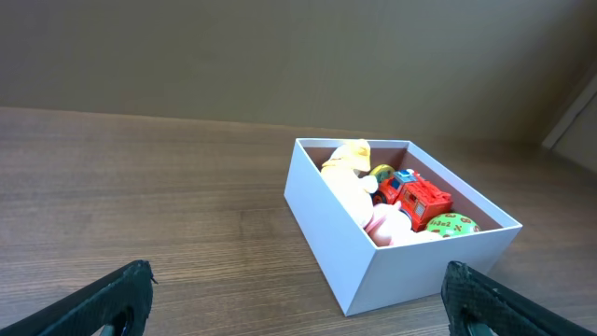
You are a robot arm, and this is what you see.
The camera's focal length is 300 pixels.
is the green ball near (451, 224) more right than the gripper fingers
Yes
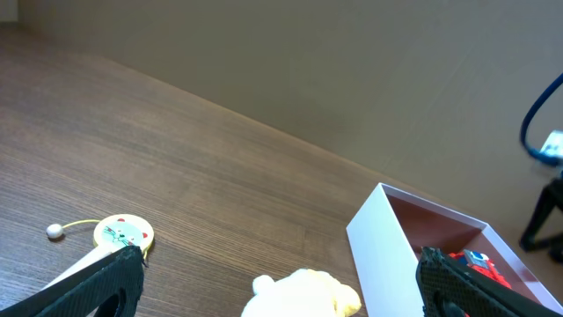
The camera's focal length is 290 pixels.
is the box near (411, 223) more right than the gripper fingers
Yes
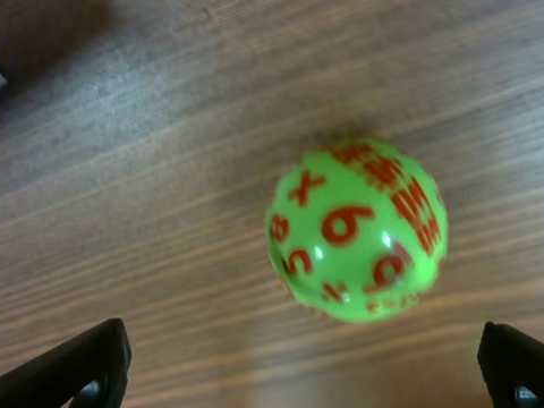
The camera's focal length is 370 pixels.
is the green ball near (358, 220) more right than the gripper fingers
Yes
